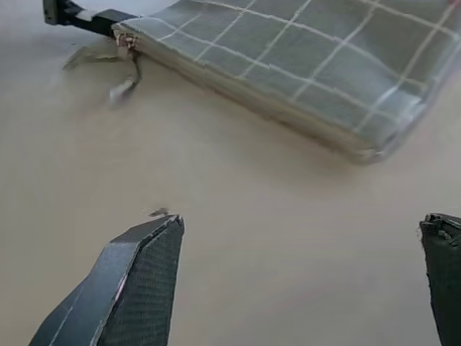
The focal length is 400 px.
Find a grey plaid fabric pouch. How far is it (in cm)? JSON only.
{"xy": [340, 60], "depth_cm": 23.3}
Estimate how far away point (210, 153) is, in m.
0.215
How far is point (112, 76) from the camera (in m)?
0.277
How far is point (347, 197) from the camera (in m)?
0.184
